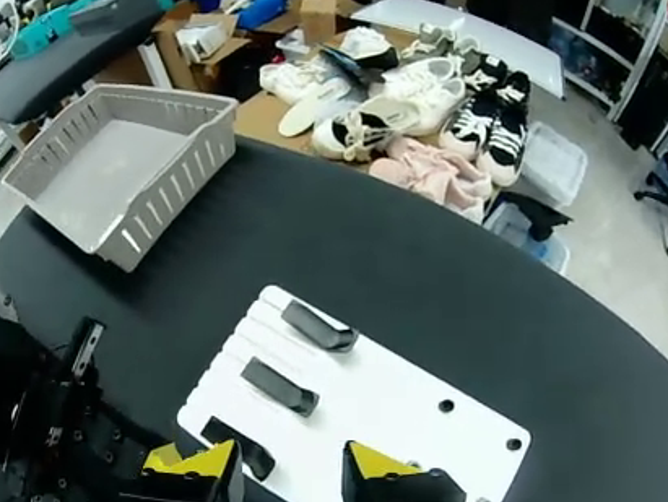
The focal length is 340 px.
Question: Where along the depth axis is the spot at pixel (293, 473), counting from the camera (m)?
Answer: About 0.237 metres.

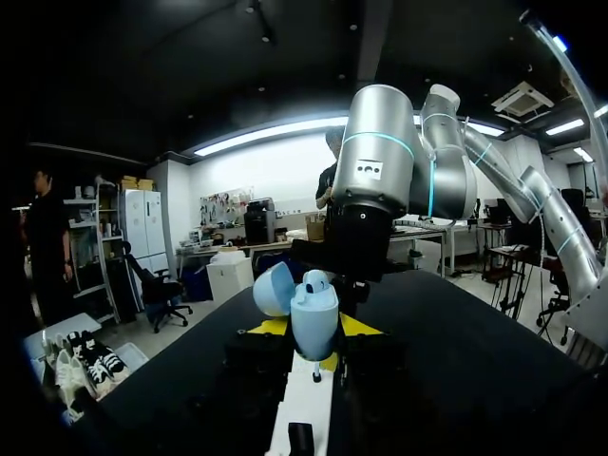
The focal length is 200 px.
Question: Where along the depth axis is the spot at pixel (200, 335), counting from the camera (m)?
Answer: About 0.355 metres.

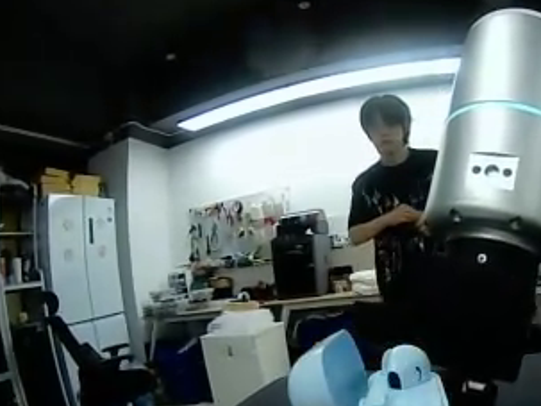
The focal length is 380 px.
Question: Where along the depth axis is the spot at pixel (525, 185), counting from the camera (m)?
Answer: About 0.168 metres.

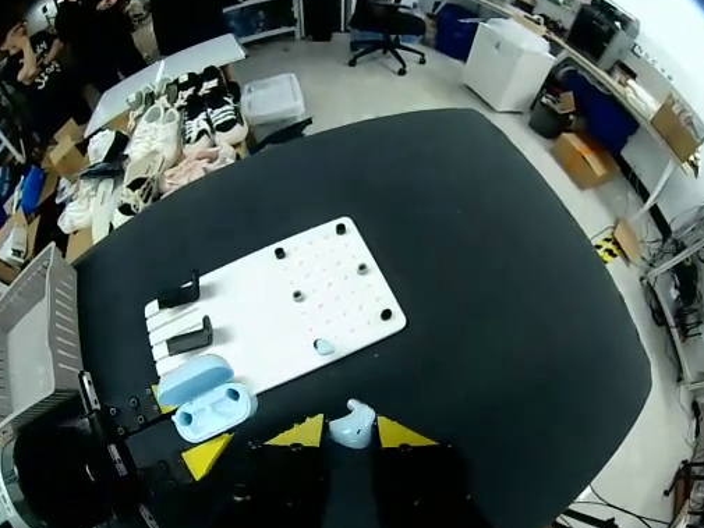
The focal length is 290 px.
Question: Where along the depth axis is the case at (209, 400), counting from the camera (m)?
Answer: About 0.134 metres.

